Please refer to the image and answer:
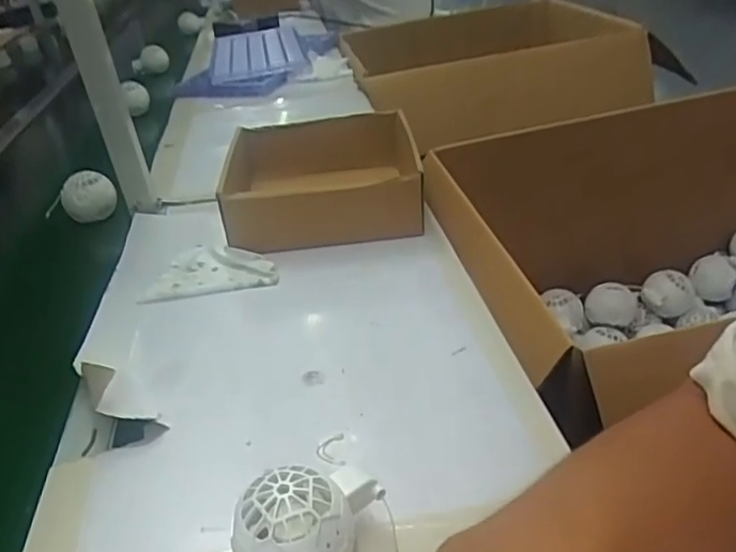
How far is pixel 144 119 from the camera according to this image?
4.005 ft

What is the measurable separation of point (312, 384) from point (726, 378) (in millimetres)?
263

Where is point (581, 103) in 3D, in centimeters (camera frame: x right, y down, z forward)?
(41.4, -33.7, 125.8)

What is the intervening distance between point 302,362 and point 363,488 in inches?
6.22

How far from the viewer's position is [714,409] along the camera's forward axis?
32.9cm

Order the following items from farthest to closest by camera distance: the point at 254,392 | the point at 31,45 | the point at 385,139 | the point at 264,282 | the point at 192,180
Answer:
the point at 31,45
the point at 192,180
the point at 385,139
the point at 264,282
the point at 254,392

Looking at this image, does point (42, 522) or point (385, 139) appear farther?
point (385, 139)

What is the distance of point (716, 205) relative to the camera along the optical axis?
858 mm

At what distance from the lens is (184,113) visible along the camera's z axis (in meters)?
1.09

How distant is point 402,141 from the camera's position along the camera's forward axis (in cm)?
79.5

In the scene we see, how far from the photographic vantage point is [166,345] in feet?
1.67

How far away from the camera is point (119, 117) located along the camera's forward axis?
2.187ft

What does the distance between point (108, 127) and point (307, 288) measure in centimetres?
29.3

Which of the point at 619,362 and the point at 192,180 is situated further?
the point at 192,180

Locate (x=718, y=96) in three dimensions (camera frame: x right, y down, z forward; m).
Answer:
(0.416, -0.213, 0.779)

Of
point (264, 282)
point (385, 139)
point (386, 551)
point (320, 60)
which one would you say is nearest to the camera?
point (386, 551)

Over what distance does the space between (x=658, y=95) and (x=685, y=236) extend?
50.8 cm

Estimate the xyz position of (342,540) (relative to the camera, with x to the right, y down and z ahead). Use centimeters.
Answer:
(-1.3, 13.3, 31.8)

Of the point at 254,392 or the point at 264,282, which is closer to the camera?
the point at 254,392

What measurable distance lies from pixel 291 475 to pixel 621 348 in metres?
0.24

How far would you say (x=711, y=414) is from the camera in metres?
0.32

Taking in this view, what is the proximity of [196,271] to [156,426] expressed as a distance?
0.21m

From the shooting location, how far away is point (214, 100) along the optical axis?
42.99 inches
